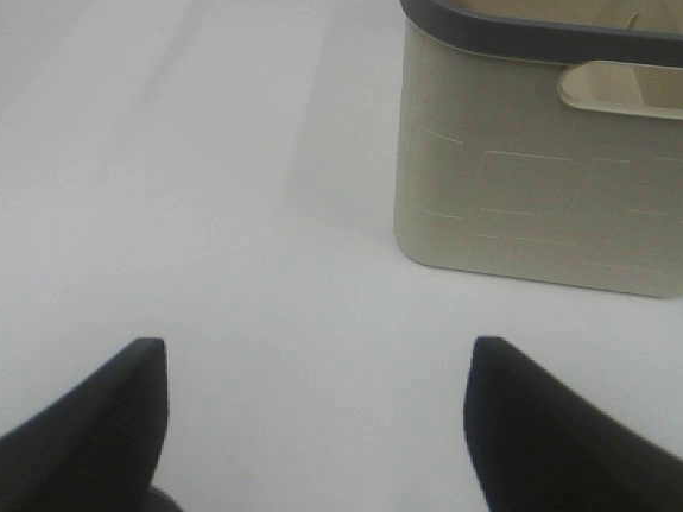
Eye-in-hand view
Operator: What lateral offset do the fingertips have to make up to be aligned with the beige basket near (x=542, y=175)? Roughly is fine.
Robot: 13 centimeters right
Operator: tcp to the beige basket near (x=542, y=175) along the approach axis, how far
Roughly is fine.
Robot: 22 centimeters
